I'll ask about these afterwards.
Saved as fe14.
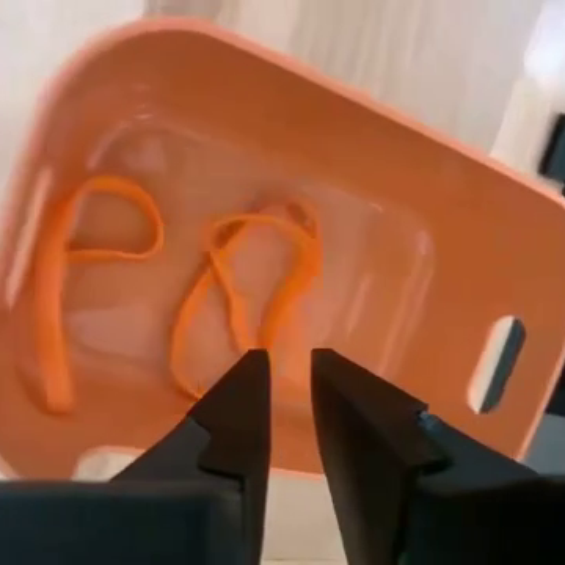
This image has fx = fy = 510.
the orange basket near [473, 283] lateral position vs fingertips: right 2.8 inches
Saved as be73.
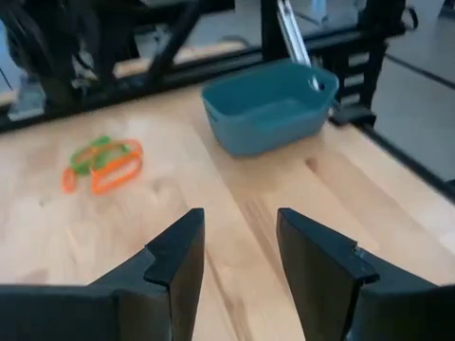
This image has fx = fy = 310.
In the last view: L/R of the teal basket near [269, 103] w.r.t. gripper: right
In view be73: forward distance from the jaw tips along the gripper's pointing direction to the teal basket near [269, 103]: 13.7 inches
